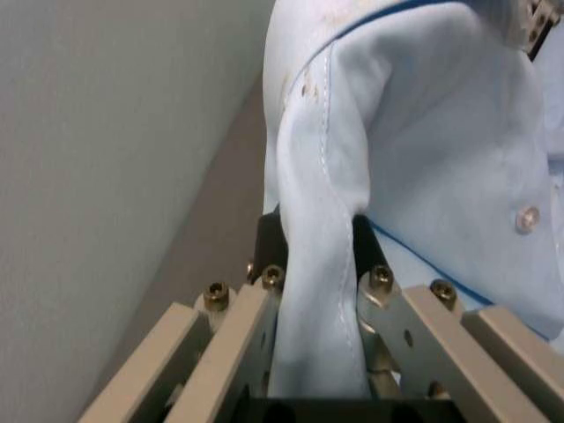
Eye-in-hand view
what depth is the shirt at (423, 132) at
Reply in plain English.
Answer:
The distance from the camera to the shirt at (423, 132) comes out to 161 millimeters.
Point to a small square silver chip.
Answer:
I can't spot any small square silver chip.
